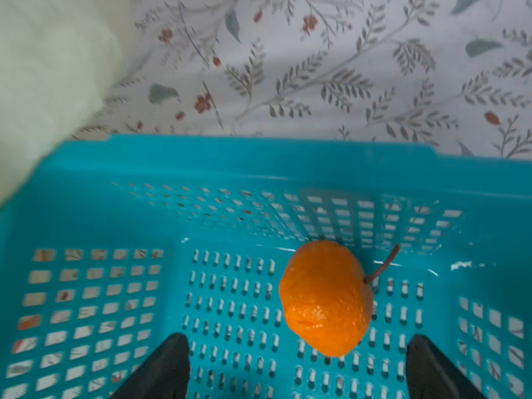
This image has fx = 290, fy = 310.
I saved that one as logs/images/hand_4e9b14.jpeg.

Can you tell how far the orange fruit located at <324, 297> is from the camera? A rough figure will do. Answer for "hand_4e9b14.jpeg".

14 centimetres

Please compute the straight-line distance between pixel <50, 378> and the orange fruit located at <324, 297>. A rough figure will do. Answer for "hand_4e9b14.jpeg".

15 centimetres

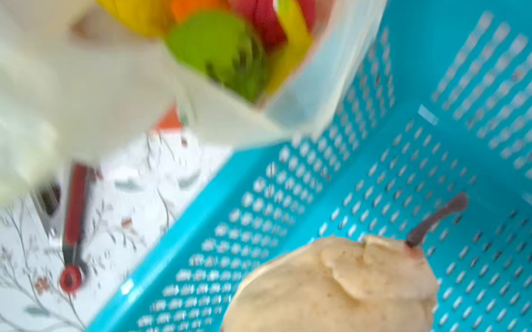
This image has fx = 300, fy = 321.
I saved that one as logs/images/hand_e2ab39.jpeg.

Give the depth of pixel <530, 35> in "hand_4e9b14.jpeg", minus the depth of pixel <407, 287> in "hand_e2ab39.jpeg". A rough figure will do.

9 centimetres

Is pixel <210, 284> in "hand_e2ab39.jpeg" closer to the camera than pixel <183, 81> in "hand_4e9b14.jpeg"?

yes

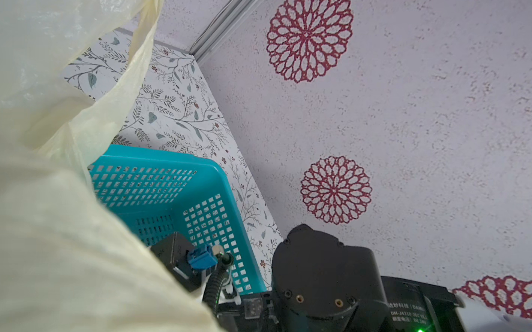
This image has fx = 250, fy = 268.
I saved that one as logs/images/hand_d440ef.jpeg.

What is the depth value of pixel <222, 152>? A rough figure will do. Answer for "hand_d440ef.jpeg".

61 centimetres

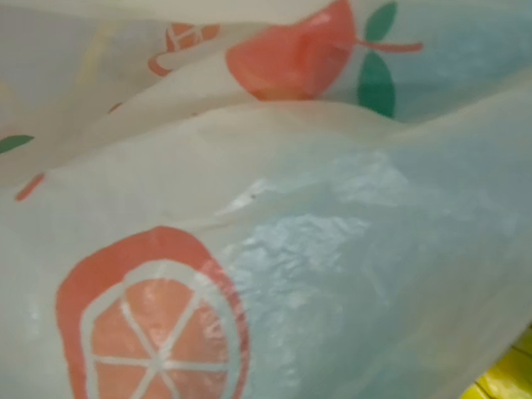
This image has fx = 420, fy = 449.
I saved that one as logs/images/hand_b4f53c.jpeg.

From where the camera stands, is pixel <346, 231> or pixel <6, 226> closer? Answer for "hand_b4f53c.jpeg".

pixel <346, 231>

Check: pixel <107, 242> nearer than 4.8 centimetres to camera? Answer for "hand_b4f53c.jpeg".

no

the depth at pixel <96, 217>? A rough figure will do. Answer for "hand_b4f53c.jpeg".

12 centimetres

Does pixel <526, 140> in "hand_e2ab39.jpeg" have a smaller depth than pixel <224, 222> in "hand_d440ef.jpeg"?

yes

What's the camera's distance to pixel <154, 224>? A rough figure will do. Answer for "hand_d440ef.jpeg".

37 centimetres

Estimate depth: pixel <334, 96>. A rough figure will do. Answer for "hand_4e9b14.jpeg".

21 centimetres

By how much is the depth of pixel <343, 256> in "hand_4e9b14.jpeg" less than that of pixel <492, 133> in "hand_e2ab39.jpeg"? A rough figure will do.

4 centimetres

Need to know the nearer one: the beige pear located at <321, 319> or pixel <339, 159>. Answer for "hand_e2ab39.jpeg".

the beige pear located at <321, 319>

